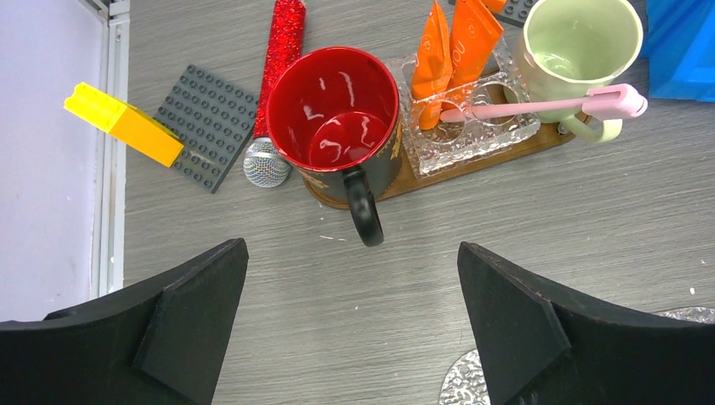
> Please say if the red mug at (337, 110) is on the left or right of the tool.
Left.
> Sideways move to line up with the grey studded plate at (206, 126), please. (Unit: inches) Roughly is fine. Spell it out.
Left: seven inches.
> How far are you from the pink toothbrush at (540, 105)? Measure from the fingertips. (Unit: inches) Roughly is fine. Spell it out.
Eight inches.
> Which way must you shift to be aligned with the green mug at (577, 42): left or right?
Right.
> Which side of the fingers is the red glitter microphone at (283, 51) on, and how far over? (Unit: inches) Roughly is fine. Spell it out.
Left: three inches.
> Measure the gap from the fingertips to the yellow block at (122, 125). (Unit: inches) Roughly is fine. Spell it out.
Thirteen inches.
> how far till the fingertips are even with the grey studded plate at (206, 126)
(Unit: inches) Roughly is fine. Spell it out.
Eleven inches.
